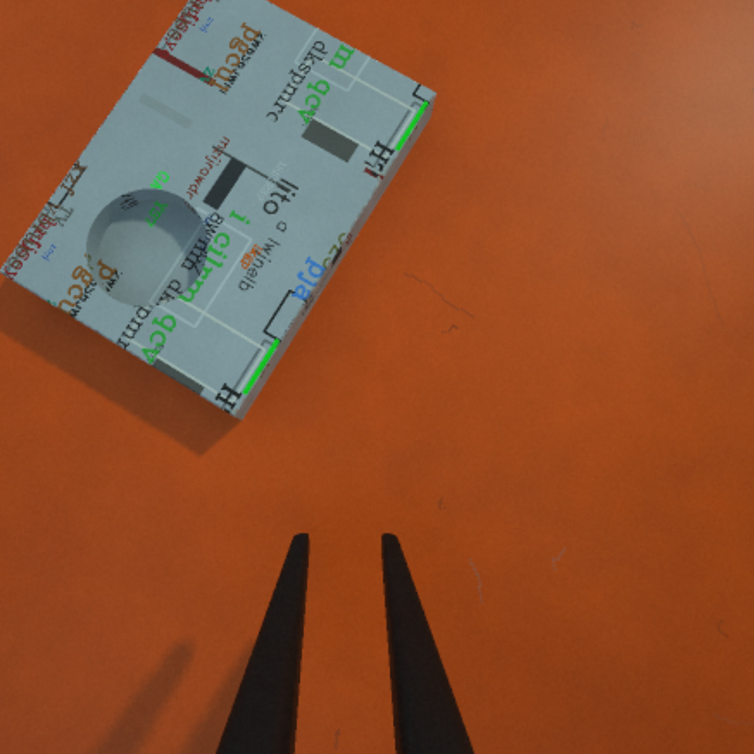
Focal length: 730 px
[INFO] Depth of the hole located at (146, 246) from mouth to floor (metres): 0.01
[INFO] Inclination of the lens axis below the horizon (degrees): 83
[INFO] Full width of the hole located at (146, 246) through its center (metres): 0.03
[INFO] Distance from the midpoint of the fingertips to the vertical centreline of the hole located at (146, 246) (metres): 0.10
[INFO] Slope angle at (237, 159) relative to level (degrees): 0
